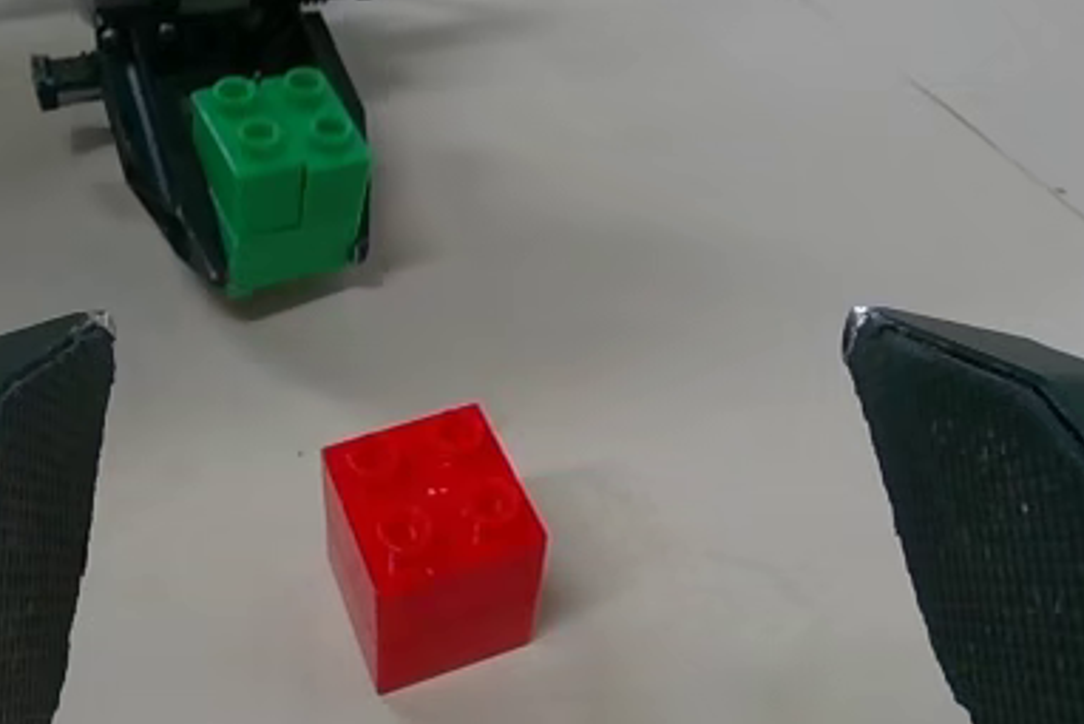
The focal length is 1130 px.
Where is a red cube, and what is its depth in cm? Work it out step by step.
Location: (435, 538)
Edges: (398, 426), (476, 661)
Apparent size = √((476 − 398)² + (661 − 426)²) = 248 px
Physical size ≈ 4.4 cm
Depth = focal length × physical size ÷ apparent size = 1130 × 4.4 ÷ 248 = 20.0 cm
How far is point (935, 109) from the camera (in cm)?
33.6
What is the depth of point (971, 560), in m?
0.08
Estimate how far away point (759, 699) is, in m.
0.20
